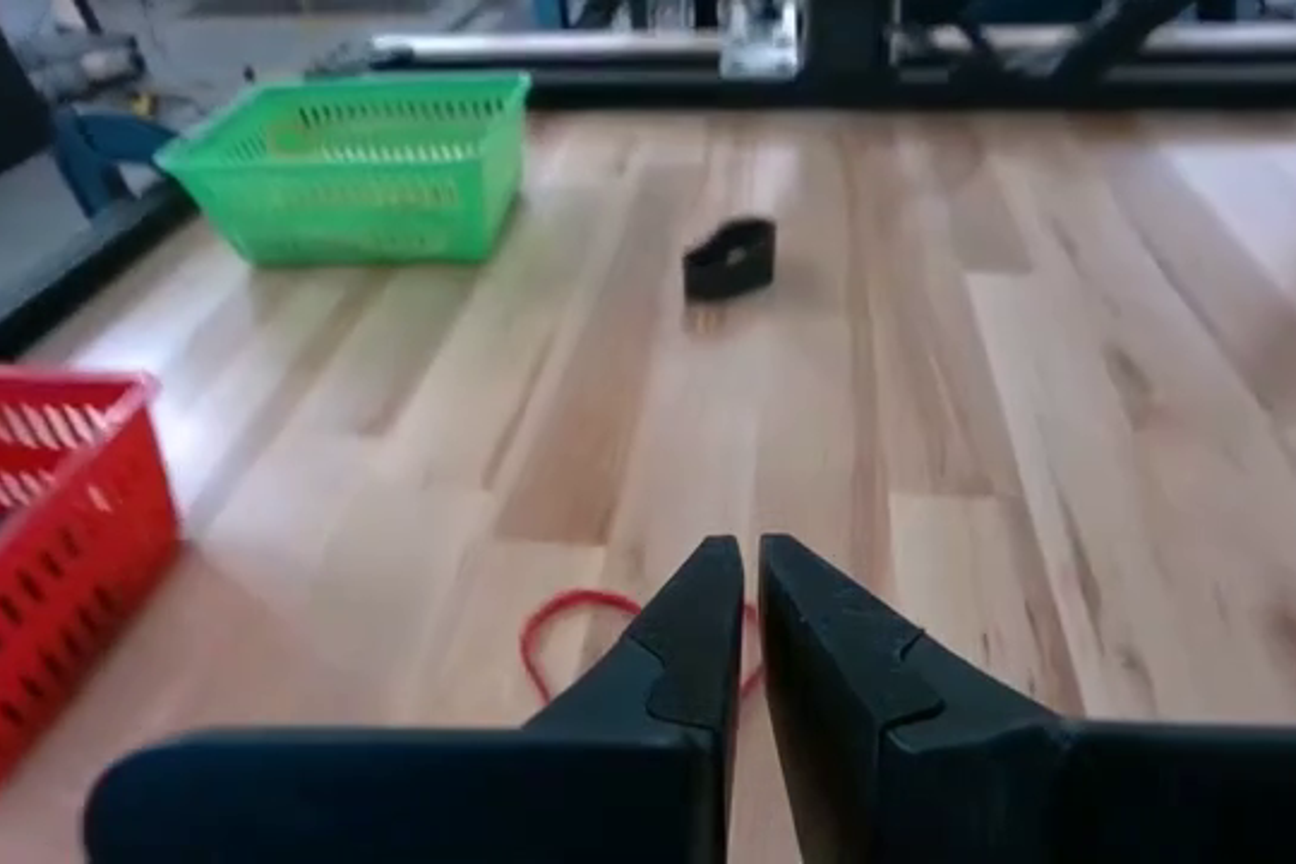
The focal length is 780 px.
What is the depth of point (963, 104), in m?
0.498
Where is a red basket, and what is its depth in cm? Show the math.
Position in the image: (37, 454)
Edge pixels: (44, 373), (44, 728)
Size in the image = 728 - 373 = 355 px
Physical size ≈ 10.1 cm
Depth = focal length × physical size / size in the image = 780 × 10.1 / 355 = 22.2 cm
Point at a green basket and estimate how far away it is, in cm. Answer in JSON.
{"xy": [356, 169], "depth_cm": 34.0}
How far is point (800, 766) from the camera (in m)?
0.082
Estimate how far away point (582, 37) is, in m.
0.613
